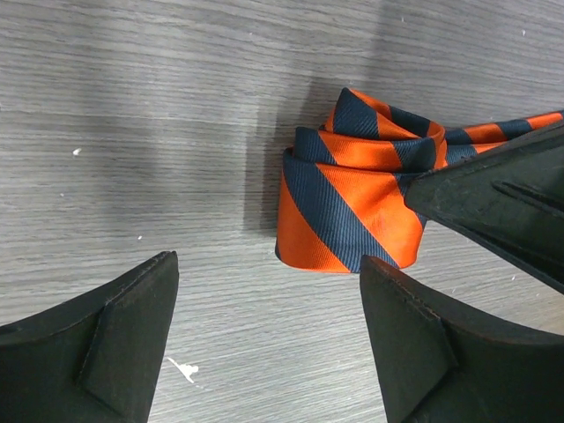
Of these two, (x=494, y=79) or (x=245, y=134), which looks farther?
(x=494, y=79)

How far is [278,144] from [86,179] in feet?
0.289

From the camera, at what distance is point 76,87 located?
14.4cm

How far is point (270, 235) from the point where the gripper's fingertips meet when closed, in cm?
5.4

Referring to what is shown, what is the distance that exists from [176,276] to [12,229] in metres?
0.070

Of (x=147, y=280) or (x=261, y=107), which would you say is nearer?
(x=147, y=280)

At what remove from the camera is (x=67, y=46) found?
13.9 centimetres

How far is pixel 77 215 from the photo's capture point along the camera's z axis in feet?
0.518

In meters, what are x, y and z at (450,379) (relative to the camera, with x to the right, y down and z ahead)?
(0.033, 0.032, 0.073)

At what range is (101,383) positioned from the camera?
0.270 feet

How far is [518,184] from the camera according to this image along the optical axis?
0.138 meters

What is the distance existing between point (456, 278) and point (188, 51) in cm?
24.1

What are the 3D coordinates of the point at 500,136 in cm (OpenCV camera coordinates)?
(14.1, -4.9, 24.7)

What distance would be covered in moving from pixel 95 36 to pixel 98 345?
0.384 ft

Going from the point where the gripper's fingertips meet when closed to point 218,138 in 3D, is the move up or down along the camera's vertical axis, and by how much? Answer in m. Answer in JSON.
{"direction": "up", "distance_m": 0.052}

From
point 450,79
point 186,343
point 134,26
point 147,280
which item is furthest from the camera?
point 450,79

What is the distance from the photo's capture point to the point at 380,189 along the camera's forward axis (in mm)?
165

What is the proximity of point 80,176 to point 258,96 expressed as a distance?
0.085 metres

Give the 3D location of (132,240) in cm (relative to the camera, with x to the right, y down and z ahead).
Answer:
(-6.8, 1.3, 17.1)

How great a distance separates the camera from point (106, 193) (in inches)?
6.31

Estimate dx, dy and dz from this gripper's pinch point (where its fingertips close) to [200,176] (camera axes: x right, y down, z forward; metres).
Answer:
(-0.032, -0.035, 0.027)

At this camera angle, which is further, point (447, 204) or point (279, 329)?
point (279, 329)

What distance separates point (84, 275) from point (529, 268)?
180mm

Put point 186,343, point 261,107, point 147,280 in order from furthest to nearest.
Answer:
point 186,343 > point 261,107 > point 147,280

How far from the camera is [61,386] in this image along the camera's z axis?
6.6 centimetres

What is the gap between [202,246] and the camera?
187 millimetres

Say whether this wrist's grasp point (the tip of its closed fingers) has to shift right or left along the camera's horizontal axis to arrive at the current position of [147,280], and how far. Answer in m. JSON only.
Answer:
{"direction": "left", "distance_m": 0.034}
